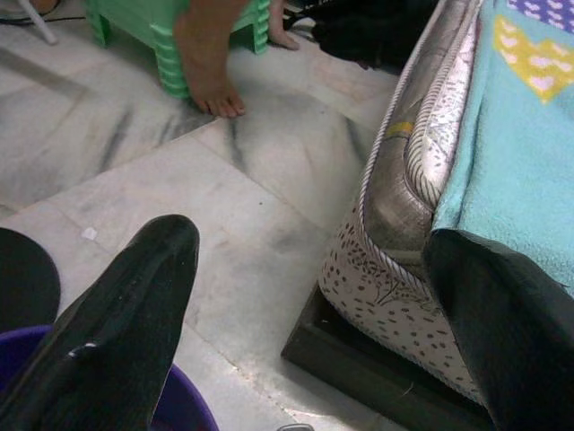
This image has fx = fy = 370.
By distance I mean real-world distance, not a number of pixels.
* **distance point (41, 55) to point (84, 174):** 0.395 m
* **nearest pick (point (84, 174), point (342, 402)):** point (342, 402)
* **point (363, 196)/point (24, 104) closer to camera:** point (363, 196)
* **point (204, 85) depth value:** 0.796 m
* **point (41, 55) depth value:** 0.886 m
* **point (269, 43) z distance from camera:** 1.028 m
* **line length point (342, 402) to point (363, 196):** 0.400 m
